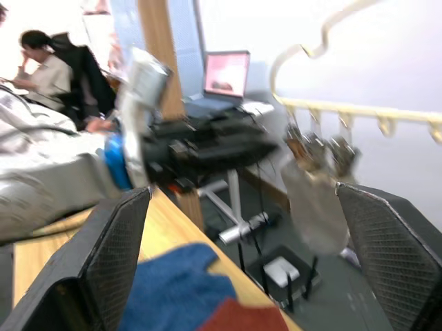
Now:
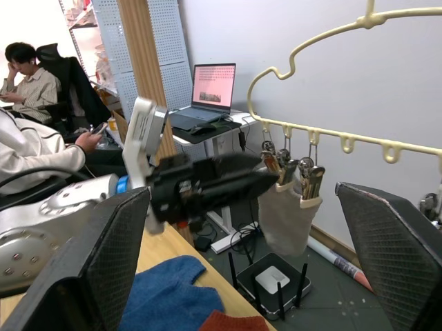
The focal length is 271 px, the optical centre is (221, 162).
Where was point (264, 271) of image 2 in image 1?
[273, 262]
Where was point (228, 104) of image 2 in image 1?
[241, 93]
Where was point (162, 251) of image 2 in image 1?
[173, 236]
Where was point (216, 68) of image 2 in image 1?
[229, 56]
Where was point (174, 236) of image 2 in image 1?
[185, 222]
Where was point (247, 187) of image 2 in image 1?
moved
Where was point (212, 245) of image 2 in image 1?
[220, 235]
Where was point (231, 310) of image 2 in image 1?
[244, 298]
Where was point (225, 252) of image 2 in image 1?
[234, 243]
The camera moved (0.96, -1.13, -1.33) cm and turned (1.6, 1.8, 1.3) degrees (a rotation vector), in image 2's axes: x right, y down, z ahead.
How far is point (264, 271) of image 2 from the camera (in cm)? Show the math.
Match in image 1: (273, 262)
Lens distortion: small
Corrected for the turn = (273, 262) rotated by (-1.6, -1.8, -1.3) degrees = (267, 269)
Shift in x = 267 - 264 = 3 px, too small to triangulate
Estimated depth: about 106.8 cm
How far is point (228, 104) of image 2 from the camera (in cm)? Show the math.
Match in image 1: (241, 93)
Lens distortion: small
Corrected for the turn = (241, 93) rotated by (-1.6, -1.8, -1.3) degrees = (231, 101)
Shift in x = 231 - 228 = 3 px, too small to triangulate
Estimated depth: about 130.1 cm
